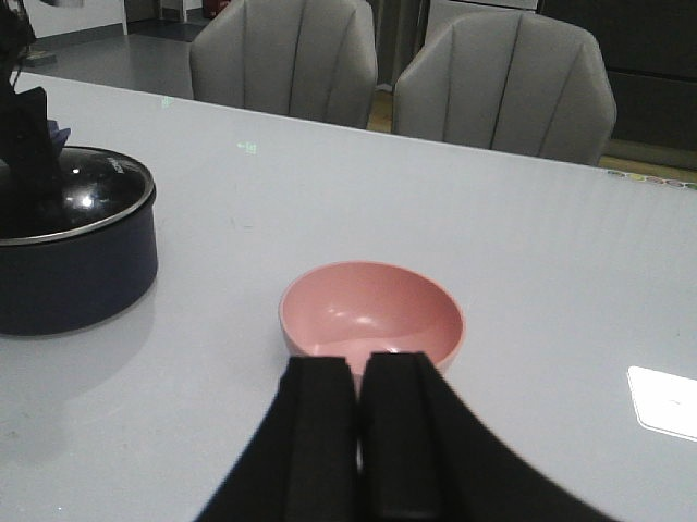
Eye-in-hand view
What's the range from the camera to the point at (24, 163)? 39 centimetres
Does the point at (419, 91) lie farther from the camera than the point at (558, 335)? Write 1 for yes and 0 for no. 1
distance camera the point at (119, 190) 45 centimetres
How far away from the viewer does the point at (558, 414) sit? 39 centimetres
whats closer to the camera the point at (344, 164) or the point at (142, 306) the point at (142, 306)
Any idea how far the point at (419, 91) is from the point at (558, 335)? 84 centimetres
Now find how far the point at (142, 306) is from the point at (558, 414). 34 centimetres
